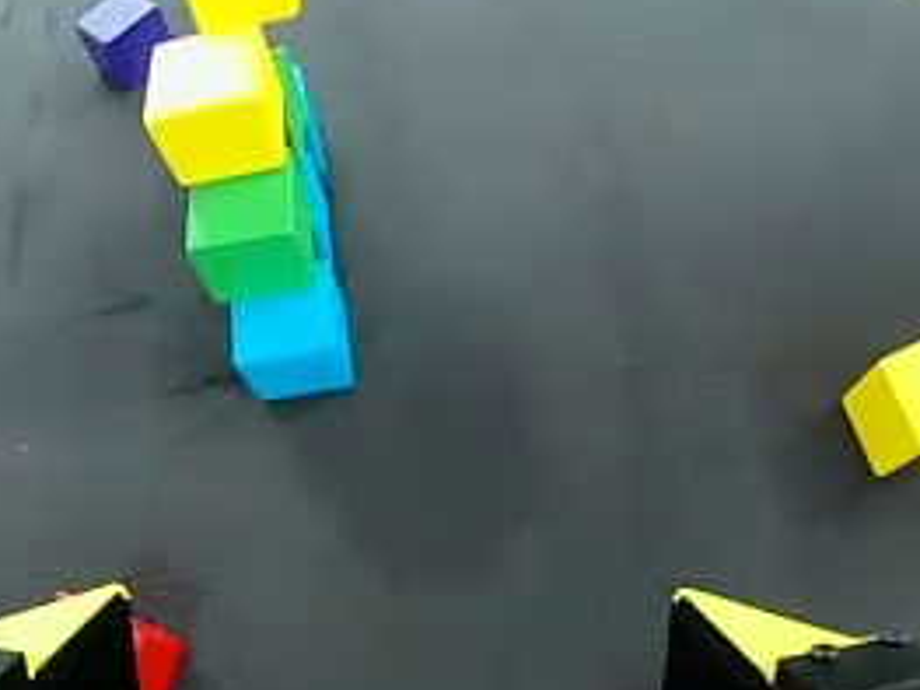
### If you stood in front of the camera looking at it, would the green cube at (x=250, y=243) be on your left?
no

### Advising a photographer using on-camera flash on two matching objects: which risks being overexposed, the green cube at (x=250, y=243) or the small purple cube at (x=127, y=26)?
the green cube

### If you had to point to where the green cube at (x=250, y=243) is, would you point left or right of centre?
left

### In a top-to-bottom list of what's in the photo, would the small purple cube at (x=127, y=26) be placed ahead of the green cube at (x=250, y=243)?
yes

